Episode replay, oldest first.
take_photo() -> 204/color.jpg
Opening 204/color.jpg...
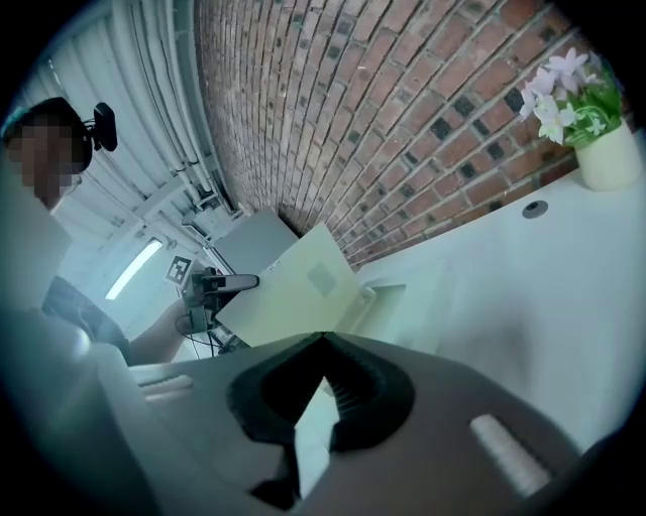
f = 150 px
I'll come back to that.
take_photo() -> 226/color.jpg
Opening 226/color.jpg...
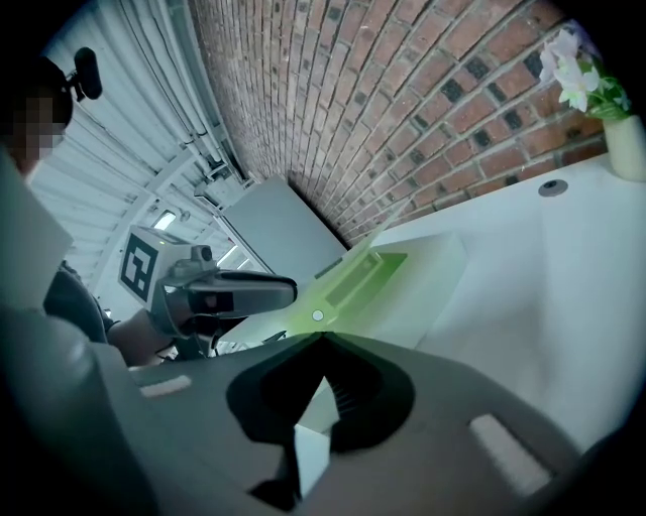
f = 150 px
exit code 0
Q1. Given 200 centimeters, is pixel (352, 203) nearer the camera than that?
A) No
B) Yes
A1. B

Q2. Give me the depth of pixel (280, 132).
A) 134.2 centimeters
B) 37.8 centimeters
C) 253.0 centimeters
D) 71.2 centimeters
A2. D

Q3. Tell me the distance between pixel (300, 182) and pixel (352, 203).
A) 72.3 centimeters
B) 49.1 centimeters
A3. B

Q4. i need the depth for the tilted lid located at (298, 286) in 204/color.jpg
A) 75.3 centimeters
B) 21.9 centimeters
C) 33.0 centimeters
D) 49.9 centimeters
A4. C

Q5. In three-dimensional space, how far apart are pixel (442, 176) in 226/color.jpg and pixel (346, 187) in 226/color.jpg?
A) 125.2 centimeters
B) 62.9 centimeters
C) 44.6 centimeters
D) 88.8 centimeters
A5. C

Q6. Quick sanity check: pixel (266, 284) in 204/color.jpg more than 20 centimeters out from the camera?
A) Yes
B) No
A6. A

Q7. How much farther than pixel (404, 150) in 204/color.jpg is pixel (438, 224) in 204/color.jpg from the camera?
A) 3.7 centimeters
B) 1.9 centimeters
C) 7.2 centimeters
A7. C

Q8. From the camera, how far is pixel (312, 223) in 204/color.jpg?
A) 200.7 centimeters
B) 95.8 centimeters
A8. B

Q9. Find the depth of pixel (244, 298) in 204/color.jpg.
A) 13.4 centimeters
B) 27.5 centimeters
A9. B

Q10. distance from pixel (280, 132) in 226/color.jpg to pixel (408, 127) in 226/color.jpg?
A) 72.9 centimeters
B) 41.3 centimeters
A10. A

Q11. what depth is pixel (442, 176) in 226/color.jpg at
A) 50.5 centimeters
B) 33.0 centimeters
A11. B

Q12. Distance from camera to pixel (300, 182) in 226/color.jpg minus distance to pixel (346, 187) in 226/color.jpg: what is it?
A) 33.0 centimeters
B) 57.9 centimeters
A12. A

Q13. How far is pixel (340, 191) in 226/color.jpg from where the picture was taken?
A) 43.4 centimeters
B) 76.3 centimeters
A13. B

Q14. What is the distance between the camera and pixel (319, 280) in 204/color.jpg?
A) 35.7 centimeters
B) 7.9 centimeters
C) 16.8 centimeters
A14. A

